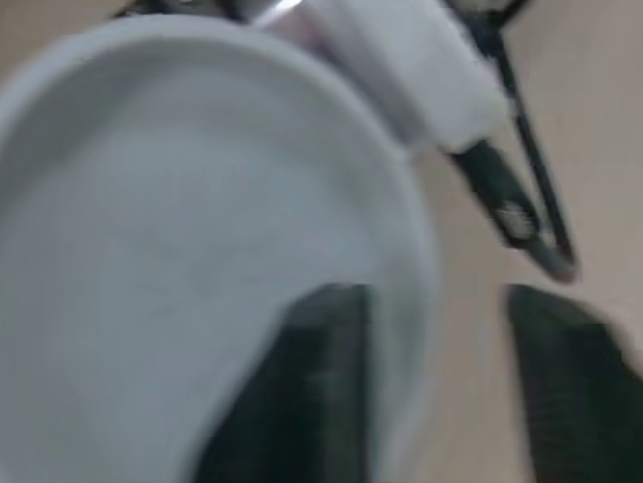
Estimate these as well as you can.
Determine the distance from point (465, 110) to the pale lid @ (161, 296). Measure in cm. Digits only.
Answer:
5.7
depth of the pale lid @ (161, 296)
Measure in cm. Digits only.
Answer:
9.4
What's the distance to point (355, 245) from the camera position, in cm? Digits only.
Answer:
10.6
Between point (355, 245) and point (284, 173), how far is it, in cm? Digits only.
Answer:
1.7
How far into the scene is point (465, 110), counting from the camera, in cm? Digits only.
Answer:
10.8
